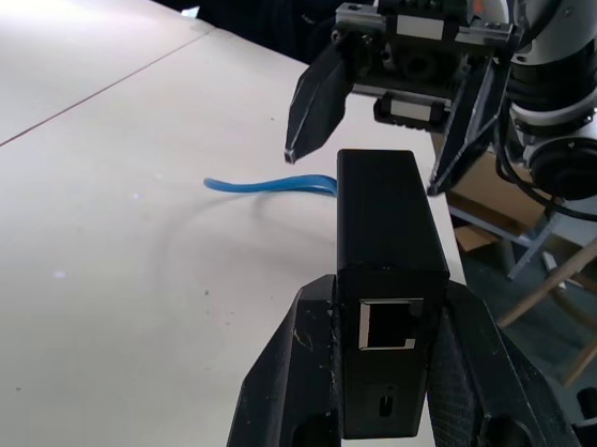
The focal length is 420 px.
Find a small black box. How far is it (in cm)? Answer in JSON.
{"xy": [393, 273], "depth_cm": 7.8}
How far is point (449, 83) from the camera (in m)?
0.173
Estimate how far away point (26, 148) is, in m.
0.310
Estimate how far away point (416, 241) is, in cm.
8.6
